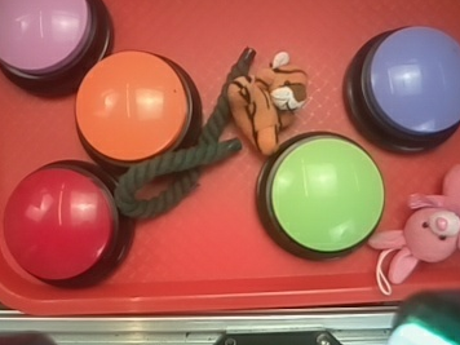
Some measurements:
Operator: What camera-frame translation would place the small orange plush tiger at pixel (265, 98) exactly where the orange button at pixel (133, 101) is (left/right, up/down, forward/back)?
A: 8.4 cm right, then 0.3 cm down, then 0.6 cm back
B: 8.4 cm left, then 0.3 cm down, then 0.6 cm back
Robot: B
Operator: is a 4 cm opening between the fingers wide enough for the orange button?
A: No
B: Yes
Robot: A
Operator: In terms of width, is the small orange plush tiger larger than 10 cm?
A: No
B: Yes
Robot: A
